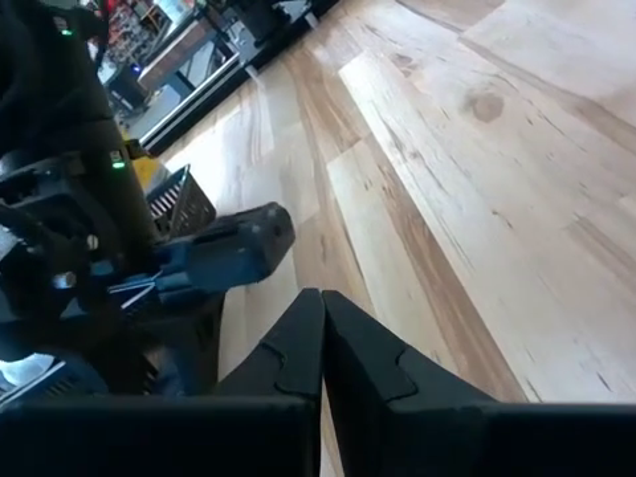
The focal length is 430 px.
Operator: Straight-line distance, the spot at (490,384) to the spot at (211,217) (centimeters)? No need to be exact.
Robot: It's about 29 cm.
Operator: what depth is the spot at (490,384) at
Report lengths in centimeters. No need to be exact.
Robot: Around 17 cm.
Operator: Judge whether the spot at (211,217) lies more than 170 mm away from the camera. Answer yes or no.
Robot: Yes
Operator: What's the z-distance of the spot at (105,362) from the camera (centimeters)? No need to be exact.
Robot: 22 cm.
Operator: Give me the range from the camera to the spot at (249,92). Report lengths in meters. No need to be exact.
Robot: Roughly 0.59 m.
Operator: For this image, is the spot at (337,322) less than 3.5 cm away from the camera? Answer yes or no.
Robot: No
